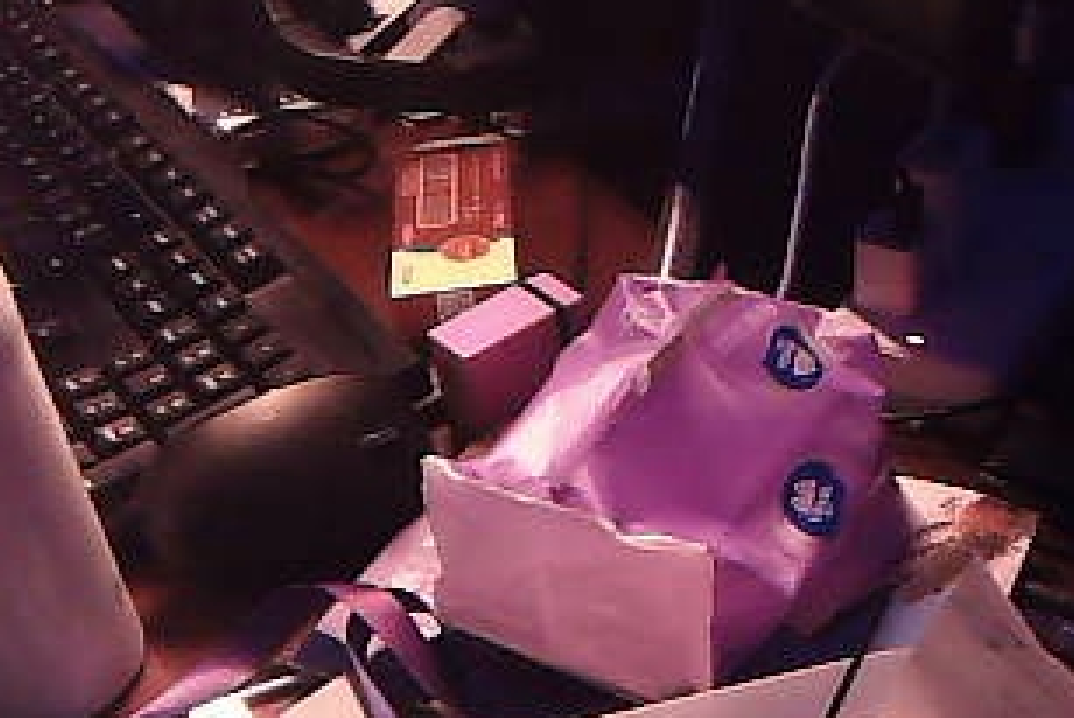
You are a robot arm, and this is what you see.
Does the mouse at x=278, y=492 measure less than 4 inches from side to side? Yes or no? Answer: Yes.
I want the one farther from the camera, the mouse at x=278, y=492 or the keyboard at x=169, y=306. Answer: The keyboard.
